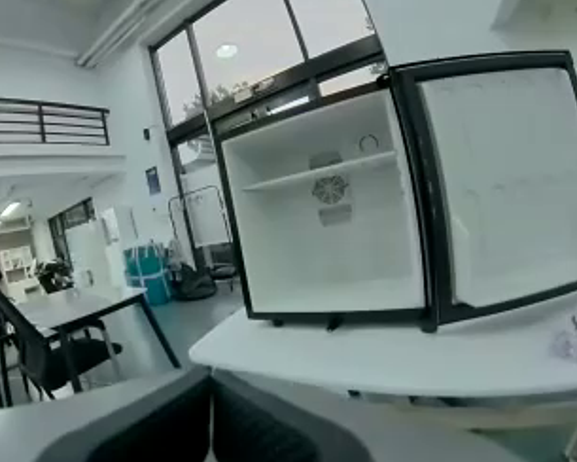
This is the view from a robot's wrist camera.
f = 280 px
Depth ordering question: pixel 171,230 in front of the fridge at 333,222 relative to the camera? (Y/N)
N

As seen in the photo, which lies farther from the camera: pixel 10,351 or pixel 205,199?
pixel 205,199

Looking at this photo, what's the depth of pixel 203,311?
323cm

How far into the scene is pixel 203,194, counting from the camera?
437cm

Tell me the distance between pixel 419,173 and the fridge at 333,222.
34cm

Can you tell if pixel 419,173 is closer to the camera than pixel 271,103? (Y/N)
Y

What distance separates pixel 205,199 from pixel 203,194?
10cm

